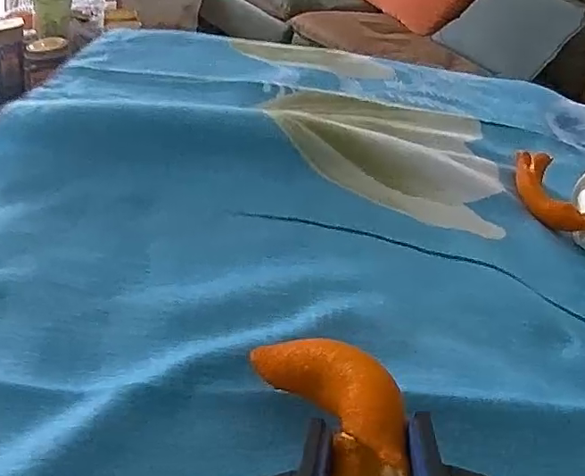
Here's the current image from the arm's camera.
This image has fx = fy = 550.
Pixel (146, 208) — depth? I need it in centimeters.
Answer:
20.7 centimeters
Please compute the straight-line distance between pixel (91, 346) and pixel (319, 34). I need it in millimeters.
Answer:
1648 millimeters
